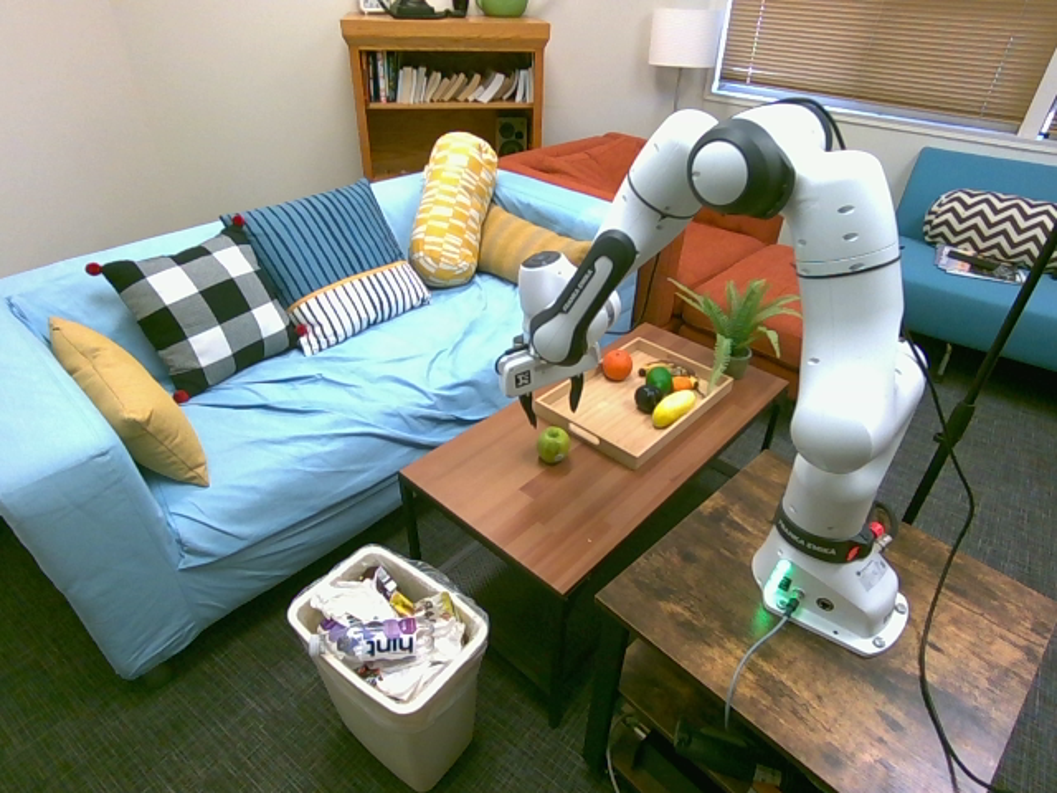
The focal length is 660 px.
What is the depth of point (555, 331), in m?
1.000
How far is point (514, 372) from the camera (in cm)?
118.2
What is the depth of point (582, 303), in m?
0.959
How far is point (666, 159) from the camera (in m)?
0.819
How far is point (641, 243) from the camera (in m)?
0.895
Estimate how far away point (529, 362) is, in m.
1.184
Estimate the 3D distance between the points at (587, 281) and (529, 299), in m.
0.187
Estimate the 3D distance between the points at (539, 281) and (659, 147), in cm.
32.1
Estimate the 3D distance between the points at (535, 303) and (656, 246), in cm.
26.1
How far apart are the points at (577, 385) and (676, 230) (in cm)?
44.4
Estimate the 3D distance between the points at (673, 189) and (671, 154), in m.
0.043
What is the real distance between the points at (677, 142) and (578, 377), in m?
0.543
